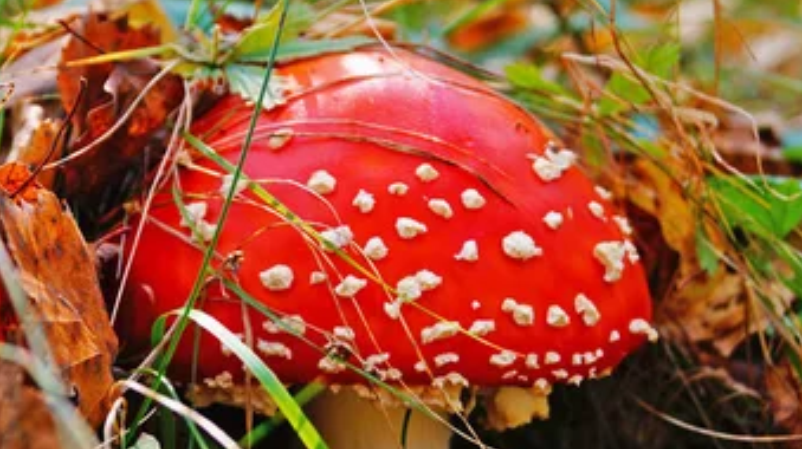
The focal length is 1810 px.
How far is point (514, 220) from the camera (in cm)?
33.6
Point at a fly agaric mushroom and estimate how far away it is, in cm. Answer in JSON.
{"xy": [391, 272], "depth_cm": 32.6}
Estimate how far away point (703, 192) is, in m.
0.38
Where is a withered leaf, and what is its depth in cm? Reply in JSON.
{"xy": [60, 287], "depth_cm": 31.6}
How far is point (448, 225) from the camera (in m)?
0.33
